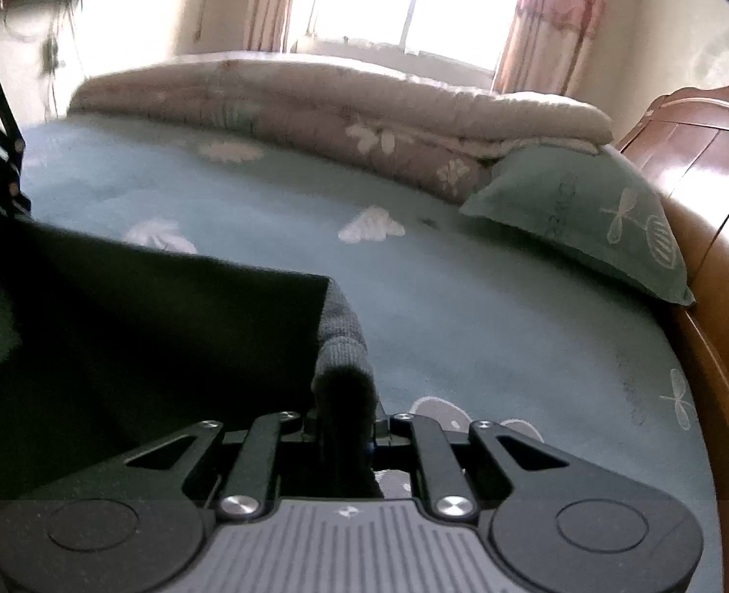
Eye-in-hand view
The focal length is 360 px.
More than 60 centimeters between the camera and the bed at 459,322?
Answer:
No
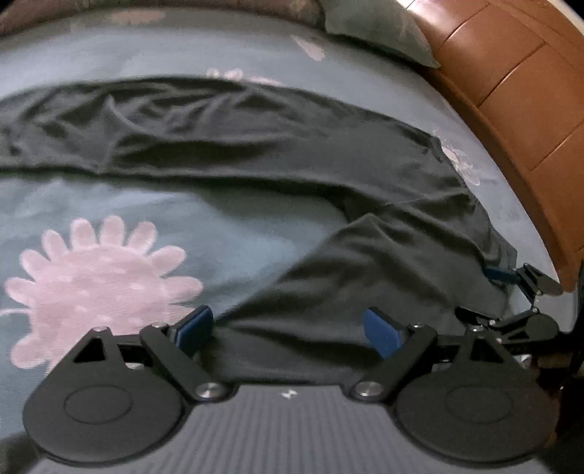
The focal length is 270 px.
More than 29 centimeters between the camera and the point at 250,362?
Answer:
No
